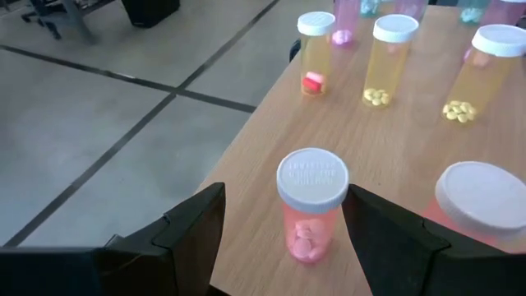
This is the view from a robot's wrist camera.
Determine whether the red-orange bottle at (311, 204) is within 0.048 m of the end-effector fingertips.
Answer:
yes
